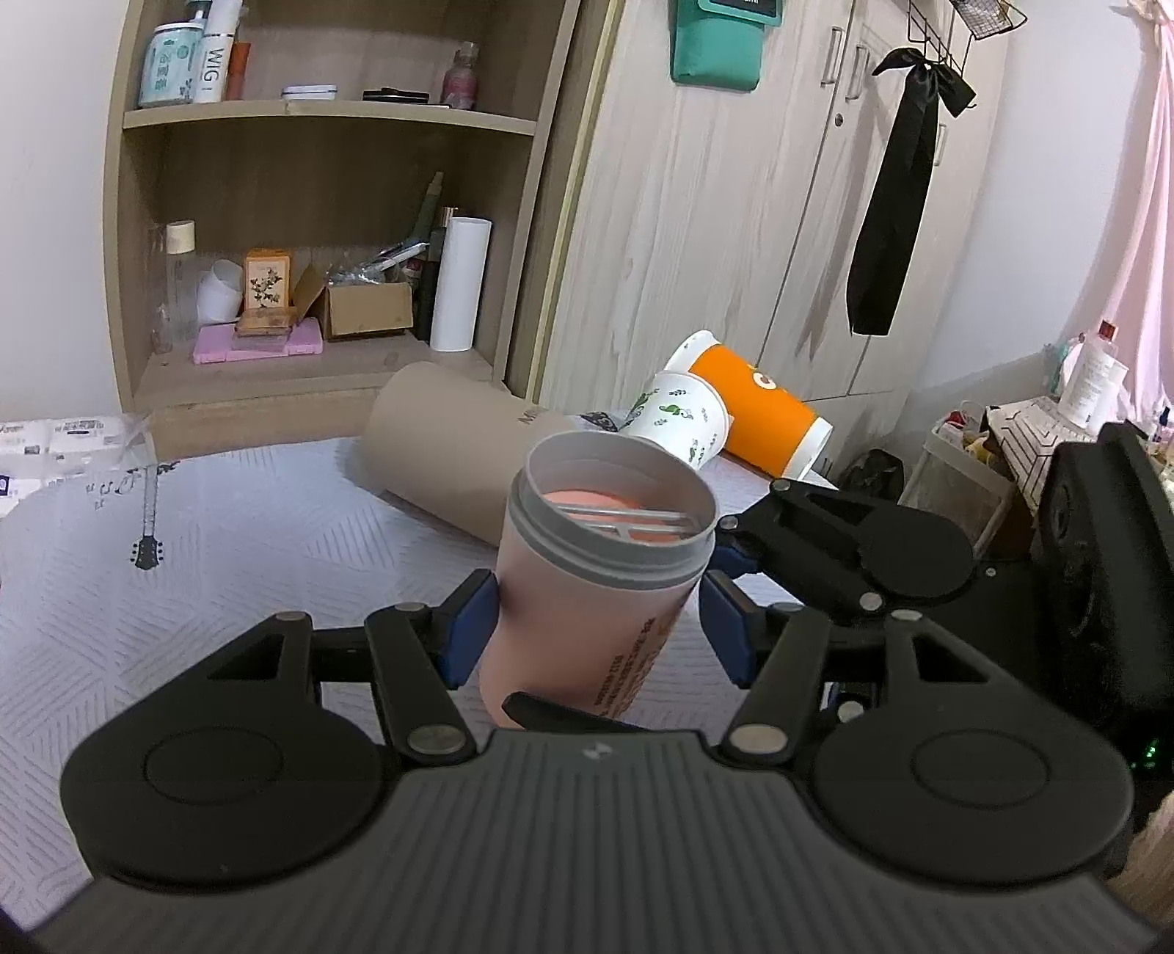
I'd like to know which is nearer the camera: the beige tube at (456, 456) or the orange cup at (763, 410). The beige tube is in front.
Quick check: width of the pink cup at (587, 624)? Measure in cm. The pink cup at (587, 624): about 5.3 centimeters.
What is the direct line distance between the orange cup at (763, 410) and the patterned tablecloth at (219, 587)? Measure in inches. Around 14.9 inches.
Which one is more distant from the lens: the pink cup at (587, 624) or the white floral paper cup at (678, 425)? The farther one is the white floral paper cup.
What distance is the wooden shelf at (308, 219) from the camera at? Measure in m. The depth is 0.685 meters.
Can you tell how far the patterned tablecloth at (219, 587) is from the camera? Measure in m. Around 0.208 meters.
